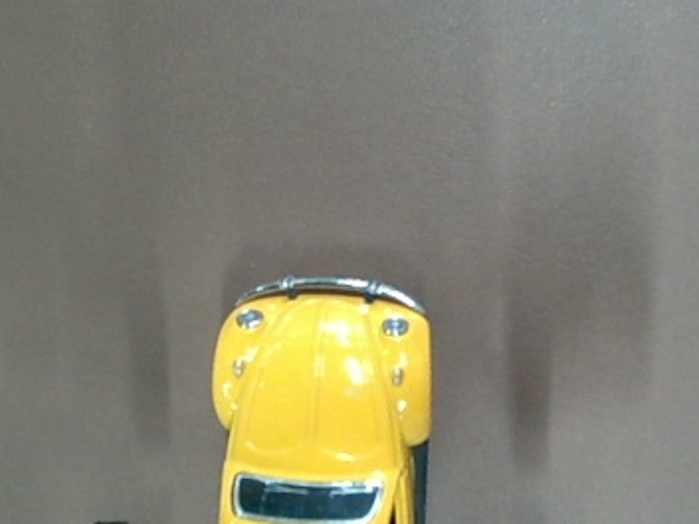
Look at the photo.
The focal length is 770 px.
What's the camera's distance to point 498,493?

0.178 m.

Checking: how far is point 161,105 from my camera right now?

0.179 m.

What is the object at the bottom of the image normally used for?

It appears to be a toy or model vehicle, which is normally used for play or display.

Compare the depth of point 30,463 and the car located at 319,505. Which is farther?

Point 30,463.

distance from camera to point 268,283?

0.180 m.

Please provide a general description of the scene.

The image shows a view from above of a plain, brownish-grey surface. A glossy yellow toy car with a silver bumper and a dark windshield lies at the bottom, partly cut off by the edge of the image. Soft, dark shadows or reflections are visible on the surface, and the upper part of the view is empty.

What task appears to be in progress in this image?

The camera appears to be positioned above a yellow toy car, possibly in preparation for picking it up, although no grasp is visible.

